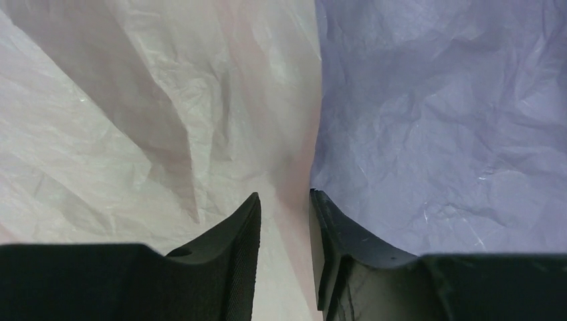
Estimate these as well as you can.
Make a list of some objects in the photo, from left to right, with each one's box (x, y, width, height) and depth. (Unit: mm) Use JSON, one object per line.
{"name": "white plastic sheet", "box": [0, 0, 321, 320], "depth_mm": 155}
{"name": "purple plastic sheet", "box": [312, 0, 255, 254], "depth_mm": 166}

